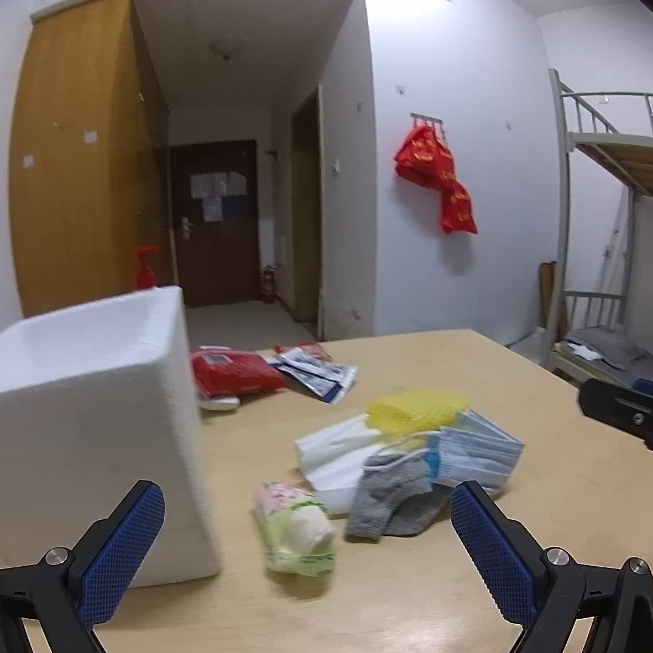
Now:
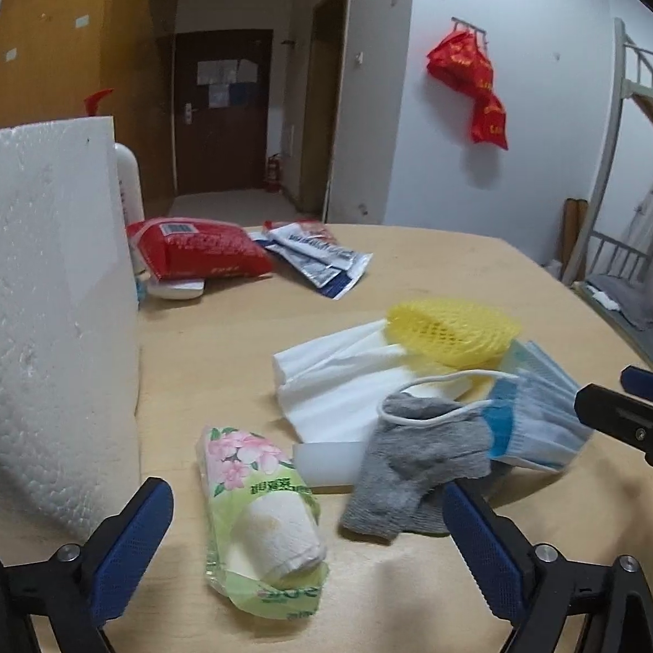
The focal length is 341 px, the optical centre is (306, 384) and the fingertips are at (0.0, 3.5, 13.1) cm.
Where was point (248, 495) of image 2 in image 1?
[289, 511]
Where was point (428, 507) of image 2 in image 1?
[398, 517]
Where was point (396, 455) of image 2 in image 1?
[373, 488]
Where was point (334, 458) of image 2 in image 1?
[338, 498]
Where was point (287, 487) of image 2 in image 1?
[311, 504]
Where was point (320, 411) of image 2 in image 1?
[328, 473]
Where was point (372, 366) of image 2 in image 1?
[359, 443]
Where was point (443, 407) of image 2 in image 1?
[398, 456]
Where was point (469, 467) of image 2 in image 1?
[417, 487]
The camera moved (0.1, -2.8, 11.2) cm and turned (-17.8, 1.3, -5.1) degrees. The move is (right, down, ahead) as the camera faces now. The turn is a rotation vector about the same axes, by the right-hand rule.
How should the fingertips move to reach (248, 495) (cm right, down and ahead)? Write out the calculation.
Match in image 1: (289, 511)
Lens distortion: small
With the camera's turn undone = (289, 511) rotated by (17.8, -1.3, 5.1) degrees = (276, 398)
Shift in y = 398 − 495 = -97 px
Pixels from centre = 398 − 384 = 14 px
Depth = (focal length × move down − pixels from centre × move ahead) / shift = (341 × (-2.8) − 14 × 11.2) / (-97) = (-954.8 − 156.8) / (-97) = -1111.6 / (-97) = 11.5 cm
Right of the camera ≈ -2.0 cm
Down from the camera ≈ 3.9 cm
From the fingertips = (right, down, depth) − fingertips = (-2.0, 3.9, 11.5) − (0.0, 3.5, 13.1) = (-2.0, 0.4, -1.6) cm
Would closing now pinch that exact spot? maybe
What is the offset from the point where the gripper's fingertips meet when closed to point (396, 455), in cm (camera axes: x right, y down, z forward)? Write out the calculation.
Match in image 1: (373, 488)
Lens distortion: small
With the camera's turn undone = (373, 488) rotated by (17.8, -1.3, 5.1) degrees = (358, 384)
Shift in y = 384 − 455 = -71 px
Pixels from centre = 384 − 384 = 0 px
Depth = (focal length × move down − pixels from centre × move ahead) / shift = (341 × (-2.8) − 0 × 11.2) / (-71) = (-954.8 − 0) / (-71) = -954.8 / (-71) = 13.4 cm
Right of the camera ≈ 3.7 cm
Down from the camera ≈ 2.9 cm
From the fingertips = (right, down, depth) − fingertips = (3.7, 2.9, 13.4) − (0.0, 3.5, 13.1) = (3.7, -0.6, 0.3) cm
Would closing now pinch that exact spot? maybe
